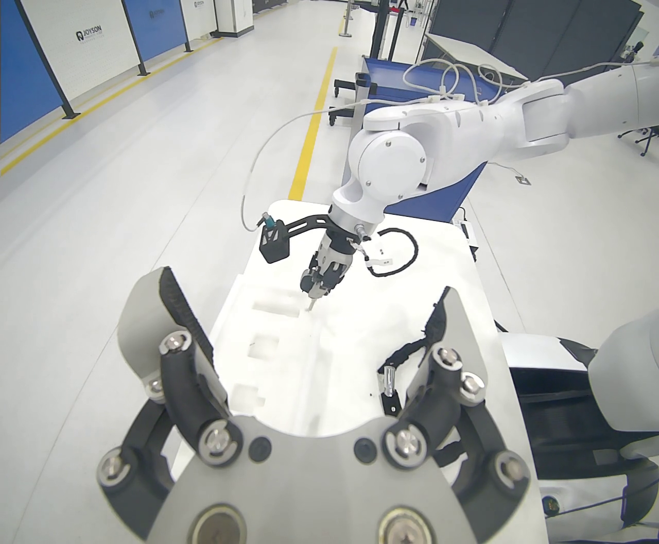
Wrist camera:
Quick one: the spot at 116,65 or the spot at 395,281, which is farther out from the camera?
spot at 116,65
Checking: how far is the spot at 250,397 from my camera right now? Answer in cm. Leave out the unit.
40.1
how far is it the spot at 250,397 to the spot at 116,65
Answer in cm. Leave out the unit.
444.6
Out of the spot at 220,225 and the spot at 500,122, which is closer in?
spot at 500,122
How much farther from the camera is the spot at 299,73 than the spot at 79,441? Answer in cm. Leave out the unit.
272.7
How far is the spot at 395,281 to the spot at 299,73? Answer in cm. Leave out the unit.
424.5
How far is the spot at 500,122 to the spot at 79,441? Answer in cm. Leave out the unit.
144.9
